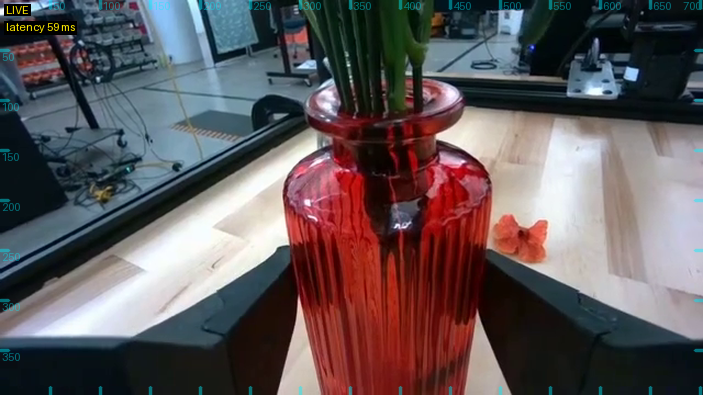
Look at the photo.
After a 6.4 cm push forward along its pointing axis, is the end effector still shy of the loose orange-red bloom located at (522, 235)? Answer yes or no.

Yes.

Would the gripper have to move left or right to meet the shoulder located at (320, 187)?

I'm going with left.

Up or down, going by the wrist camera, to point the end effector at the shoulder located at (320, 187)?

Move the hand up.

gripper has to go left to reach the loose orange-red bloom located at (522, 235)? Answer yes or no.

No.

